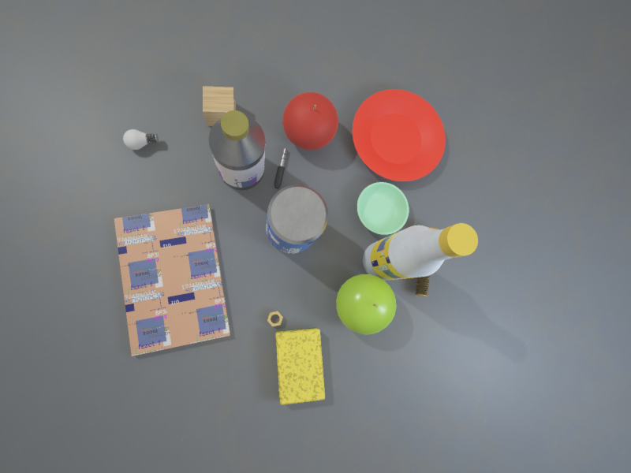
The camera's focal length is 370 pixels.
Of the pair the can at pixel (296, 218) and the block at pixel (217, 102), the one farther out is the block.
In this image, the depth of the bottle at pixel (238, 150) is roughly 43.2 cm.
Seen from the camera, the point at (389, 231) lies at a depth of 55.6 cm.
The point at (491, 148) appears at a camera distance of 62.2 cm.
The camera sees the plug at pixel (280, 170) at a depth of 55.2 cm.
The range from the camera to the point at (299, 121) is 50.7 cm.
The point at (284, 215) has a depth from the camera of 44.2 cm.
